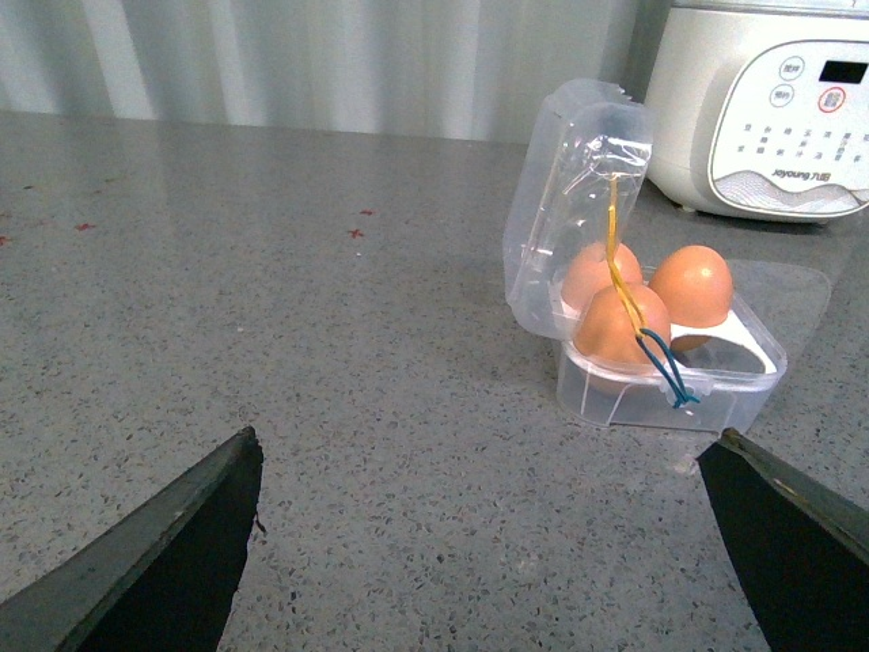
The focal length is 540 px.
You're trying to reach the egg seen at 587,277. Move left or right?
Right.
In gripper-forward terms, how far away is the egg seen at 587,277 from the tips in cm?
About 16.8 centimetres.
